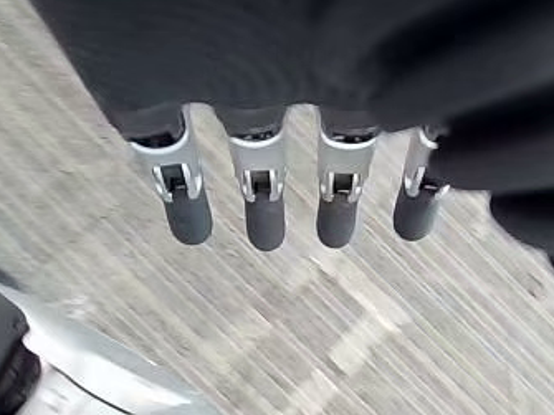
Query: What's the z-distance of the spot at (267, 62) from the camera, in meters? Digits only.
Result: 0.080
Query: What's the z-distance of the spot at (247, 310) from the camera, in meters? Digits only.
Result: 0.581
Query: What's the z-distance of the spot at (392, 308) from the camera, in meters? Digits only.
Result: 0.622
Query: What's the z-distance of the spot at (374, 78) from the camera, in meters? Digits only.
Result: 0.071
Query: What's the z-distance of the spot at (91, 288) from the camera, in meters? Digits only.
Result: 0.552
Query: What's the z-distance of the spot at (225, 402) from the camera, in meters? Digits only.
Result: 0.546
